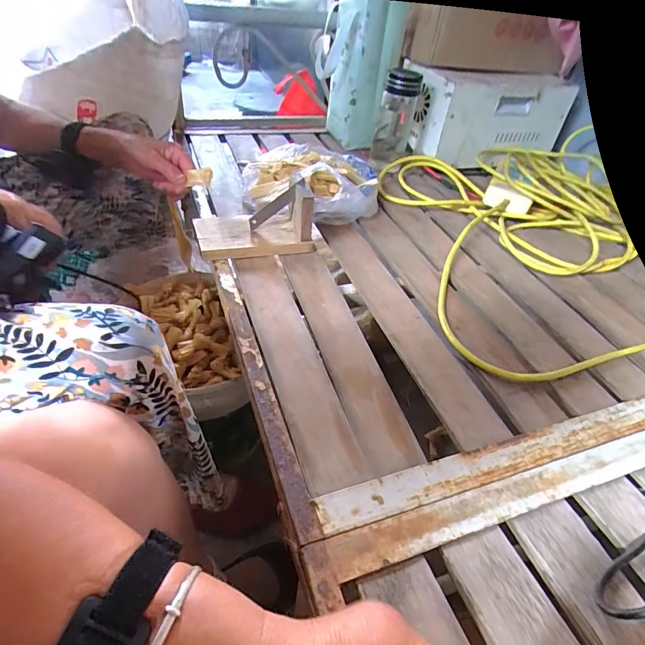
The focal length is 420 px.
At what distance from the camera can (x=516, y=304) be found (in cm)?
58.3

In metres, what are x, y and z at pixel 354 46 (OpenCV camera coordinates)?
(0.064, -0.547, 0.833)

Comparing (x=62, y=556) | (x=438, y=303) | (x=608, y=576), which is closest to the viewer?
(x=62, y=556)

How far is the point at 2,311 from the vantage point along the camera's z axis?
1.230ft

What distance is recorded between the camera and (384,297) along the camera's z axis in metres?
0.565

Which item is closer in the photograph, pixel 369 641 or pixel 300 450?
pixel 369 641

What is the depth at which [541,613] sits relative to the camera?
303mm

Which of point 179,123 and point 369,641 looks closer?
point 369,641

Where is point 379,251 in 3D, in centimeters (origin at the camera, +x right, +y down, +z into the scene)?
(8.8, -10.9, 64.5)

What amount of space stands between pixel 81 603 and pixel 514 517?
32.1cm

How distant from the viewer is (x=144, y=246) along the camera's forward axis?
732mm

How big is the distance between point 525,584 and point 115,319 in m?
0.386

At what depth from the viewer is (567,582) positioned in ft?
1.063

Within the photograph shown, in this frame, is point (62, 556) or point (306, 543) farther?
point (306, 543)

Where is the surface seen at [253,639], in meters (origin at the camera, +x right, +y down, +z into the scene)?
(-0.034, 0.156, 0.206)

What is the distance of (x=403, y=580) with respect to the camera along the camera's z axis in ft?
1.037

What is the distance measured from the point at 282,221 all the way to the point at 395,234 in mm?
187

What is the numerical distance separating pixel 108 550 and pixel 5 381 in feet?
0.706

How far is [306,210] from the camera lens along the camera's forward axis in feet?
1.896

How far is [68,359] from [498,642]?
14.89 inches

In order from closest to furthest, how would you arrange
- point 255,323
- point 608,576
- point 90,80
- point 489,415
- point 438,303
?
point 608,576 < point 489,415 < point 255,323 < point 438,303 < point 90,80

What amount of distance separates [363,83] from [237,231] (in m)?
0.505

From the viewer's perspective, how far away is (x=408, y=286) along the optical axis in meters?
0.612
